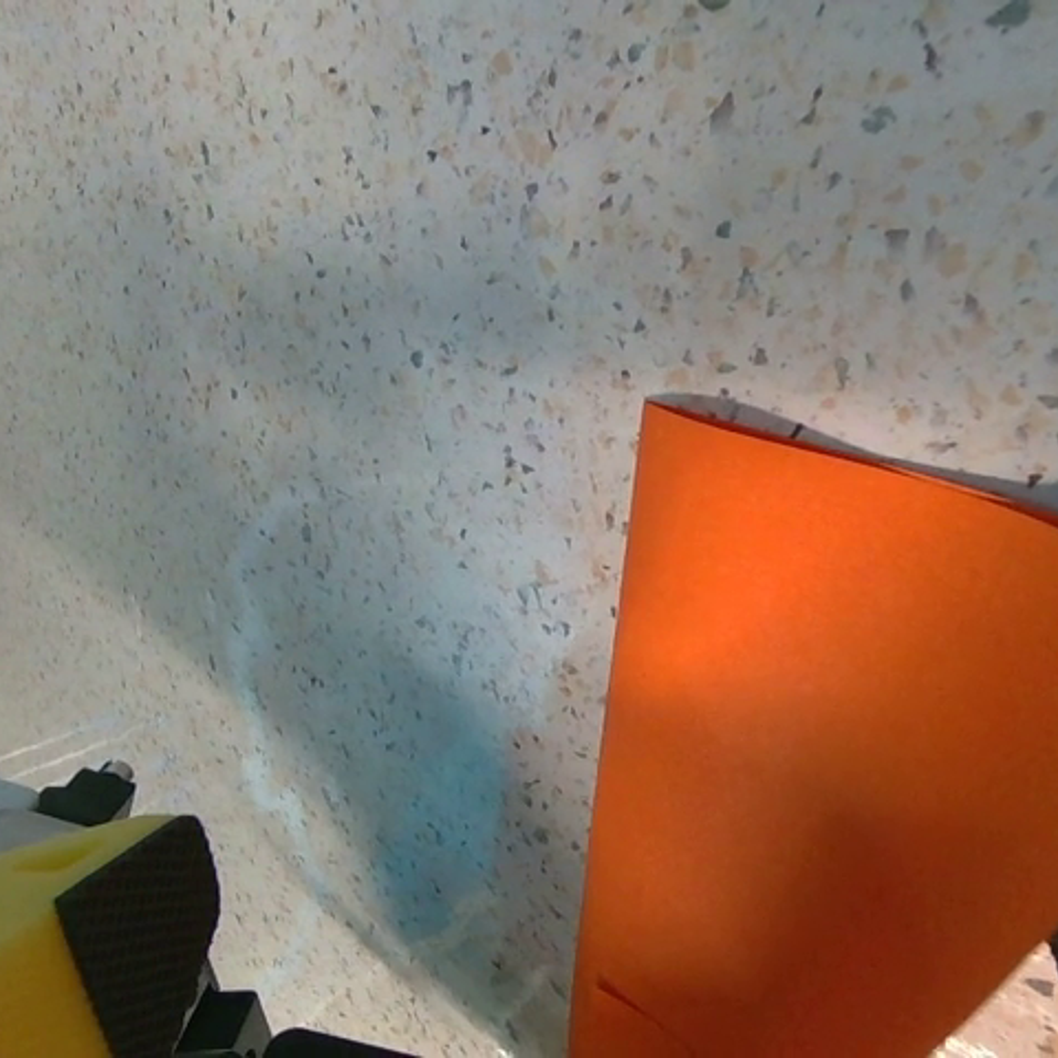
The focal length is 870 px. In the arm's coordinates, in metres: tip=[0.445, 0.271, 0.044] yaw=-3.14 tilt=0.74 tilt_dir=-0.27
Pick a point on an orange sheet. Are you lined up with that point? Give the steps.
Orange sheet: pixel (907, 699)
Going straight down, the gripper lands at: (772, 751)
Offset right in the image ≈ 0.018 m
Offset up in the image ≈ 0.013 m
Image right, in the arm's axes = (cos(yaw), sin(yaw)) = (cos(-3.14), sin(-3.14)) = (-1.000, -0.002)
Image up, in the arm's axes = (-sin(yaw), cos(yaw)) = (0.002, -1.000)
Move = offset right × image right + offset up × image up = 0.018 × (-1.000, -0.002) + 0.013 × (0.002, -1.000) = (-0.018, -0.013) m
New position = tip + move = (0.445, 0.271) + (-0.018, -0.013) = (0.427, 0.258) m
Length of the move = √((-0.018)² + (-0.013)²) = 0.022 m
Lined up (within 0.02 m)? 0.022 ≥ 0.02, so no
